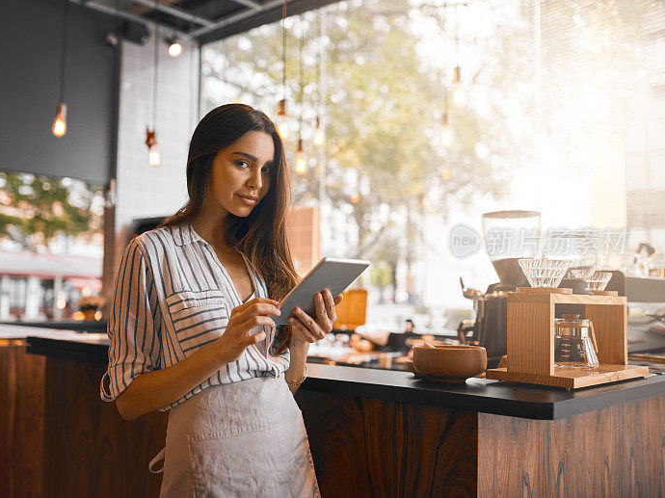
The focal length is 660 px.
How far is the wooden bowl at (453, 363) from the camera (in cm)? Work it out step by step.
Edges: (410, 363), (487, 365)
Real span ≈ 17.9 cm
Apparent span = √((487 - 410)² + (365 - 363)²) = 77 px
Depth = focal length × real span / apparent span = 660 × 17.9 / 77 = 153.4 cm
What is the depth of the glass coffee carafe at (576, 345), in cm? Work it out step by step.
Edges: (576, 314), (576, 368)
Real span ≈ 14.3 cm
Apparent span = 368 - 314 = 54 px
Depth = focal length × real span / apparent span = 660 × 14.3 / 54 = 174.8 cm
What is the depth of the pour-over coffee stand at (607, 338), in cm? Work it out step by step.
Edges: (505, 354), (648, 372)
Real span ≈ 35.0 cm
Apparent span = √((648 - 505)² + (372 - 354)²) = 144 px
Depth = focal length × real span / apparent span = 660 × 35.0 / 144 = 160.4 cm
